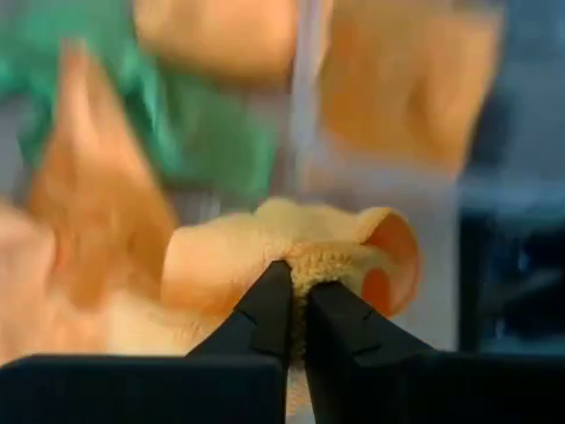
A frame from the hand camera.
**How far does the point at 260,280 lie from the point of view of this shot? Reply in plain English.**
From the viewpoint of this photo, the point at 260,280 is 8.9 centimeters away.

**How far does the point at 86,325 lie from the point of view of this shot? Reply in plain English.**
From the viewpoint of this photo, the point at 86,325 is 26.0 centimeters away.

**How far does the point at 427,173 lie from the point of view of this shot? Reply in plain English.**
From the viewpoint of this photo, the point at 427,173 is 37.0 centimeters away.

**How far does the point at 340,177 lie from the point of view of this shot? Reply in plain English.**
From the viewpoint of this photo, the point at 340,177 is 35.1 centimeters away.

